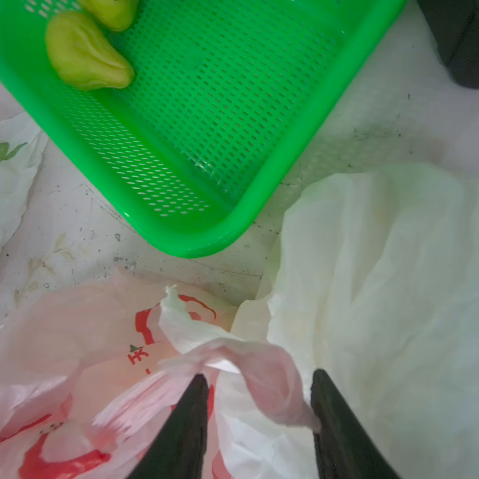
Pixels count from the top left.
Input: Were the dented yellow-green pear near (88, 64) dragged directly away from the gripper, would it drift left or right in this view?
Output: left
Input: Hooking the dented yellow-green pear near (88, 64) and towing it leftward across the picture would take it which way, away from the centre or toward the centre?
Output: away from the centre
